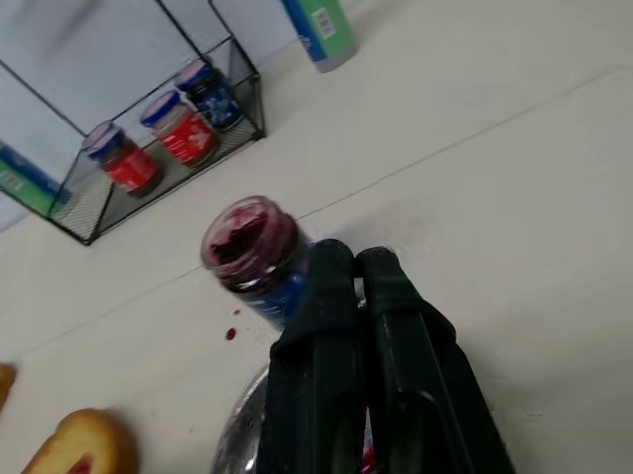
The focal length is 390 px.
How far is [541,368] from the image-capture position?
0.176 meters

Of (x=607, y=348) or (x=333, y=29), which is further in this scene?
(x=333, y=29)

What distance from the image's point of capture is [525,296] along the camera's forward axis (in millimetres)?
200

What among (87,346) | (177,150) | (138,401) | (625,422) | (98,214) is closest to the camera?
(625,422)

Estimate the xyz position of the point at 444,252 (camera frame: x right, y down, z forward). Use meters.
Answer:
(0.084, 0.010, 0.243)

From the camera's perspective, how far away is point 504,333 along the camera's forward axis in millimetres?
193

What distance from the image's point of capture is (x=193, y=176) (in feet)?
1.577

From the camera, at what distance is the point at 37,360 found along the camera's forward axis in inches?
16.05

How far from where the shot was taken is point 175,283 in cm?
36.5

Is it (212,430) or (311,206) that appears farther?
(311,206)

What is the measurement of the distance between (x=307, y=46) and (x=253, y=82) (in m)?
0.128

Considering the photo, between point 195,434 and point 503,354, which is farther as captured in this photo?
point 195,434

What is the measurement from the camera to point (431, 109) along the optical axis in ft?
1.098

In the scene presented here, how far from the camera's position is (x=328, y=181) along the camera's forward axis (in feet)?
1.125

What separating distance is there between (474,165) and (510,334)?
0.131 meters

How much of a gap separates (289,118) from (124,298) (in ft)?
0.869

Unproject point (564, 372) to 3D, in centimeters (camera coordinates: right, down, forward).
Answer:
(11.3, 6.1, 17.1)

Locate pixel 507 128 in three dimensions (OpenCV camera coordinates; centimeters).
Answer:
(14.3, -7.9, 28.1)

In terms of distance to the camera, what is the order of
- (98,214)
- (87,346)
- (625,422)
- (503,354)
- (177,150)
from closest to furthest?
(625,422) < (503,354) < (87,346) < (177,150) < (98,214)

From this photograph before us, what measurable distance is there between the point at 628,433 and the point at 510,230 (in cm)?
11.4

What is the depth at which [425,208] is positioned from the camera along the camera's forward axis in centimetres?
27.2

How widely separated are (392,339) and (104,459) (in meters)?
0.280

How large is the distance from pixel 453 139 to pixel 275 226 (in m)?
0.165
